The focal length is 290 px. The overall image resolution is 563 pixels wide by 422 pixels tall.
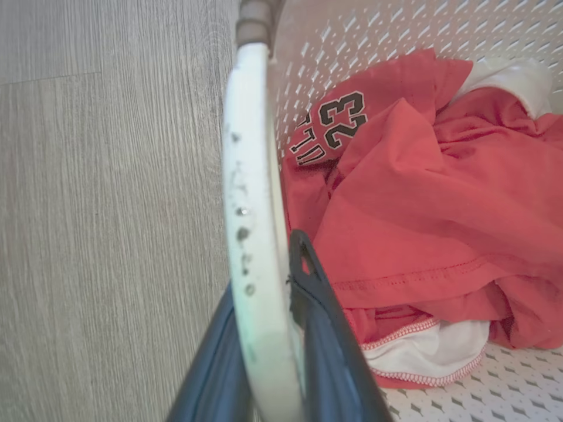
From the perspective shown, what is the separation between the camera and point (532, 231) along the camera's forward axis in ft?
0.45

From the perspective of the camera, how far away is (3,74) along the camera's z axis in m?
0.26

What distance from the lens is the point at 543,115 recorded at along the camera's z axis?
0.18 m

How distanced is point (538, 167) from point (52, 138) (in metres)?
0.37

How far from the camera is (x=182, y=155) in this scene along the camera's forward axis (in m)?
0.26

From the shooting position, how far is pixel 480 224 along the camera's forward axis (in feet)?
0.46

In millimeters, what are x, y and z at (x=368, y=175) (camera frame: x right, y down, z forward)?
(44, -18, 143)

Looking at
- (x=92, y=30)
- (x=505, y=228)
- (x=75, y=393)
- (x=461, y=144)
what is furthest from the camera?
(x=92, y=30)

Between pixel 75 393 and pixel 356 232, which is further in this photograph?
pixel 75 393

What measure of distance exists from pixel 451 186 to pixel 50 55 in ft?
1.15

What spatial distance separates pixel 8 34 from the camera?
25.8 cm

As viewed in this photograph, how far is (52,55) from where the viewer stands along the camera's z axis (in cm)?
25.9

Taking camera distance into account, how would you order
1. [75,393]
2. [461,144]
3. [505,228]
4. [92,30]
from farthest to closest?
[92,30] → [75,393] → [461,144] → [505,228]

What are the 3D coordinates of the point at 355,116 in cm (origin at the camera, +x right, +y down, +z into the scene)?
(4.6, -5.9, 17.6)

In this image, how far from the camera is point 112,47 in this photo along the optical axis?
26.4 centimetres

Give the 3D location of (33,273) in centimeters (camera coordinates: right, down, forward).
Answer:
(-21.2, 5.4, 24.4)

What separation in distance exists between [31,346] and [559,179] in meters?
0.41

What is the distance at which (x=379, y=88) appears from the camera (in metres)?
0.17

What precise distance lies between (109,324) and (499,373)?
0.951 feet

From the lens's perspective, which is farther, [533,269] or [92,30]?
[92,30]

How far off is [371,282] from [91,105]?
278mm

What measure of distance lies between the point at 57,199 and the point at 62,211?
0.01m
